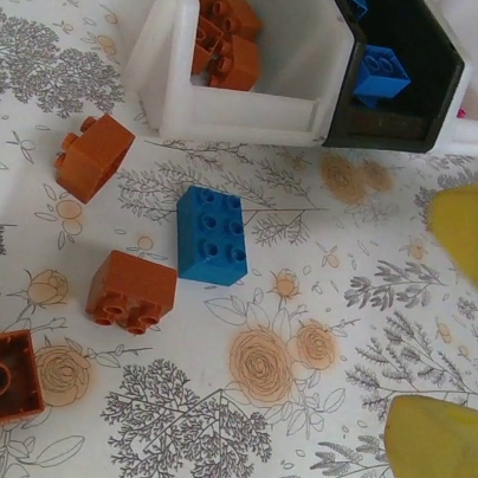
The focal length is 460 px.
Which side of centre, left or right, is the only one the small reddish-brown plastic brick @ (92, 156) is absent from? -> right
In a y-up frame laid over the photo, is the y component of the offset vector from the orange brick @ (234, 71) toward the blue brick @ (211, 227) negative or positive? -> negative
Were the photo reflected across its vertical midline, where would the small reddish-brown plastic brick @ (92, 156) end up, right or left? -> right
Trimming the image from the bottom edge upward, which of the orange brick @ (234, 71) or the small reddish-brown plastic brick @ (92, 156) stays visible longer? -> the orange brick
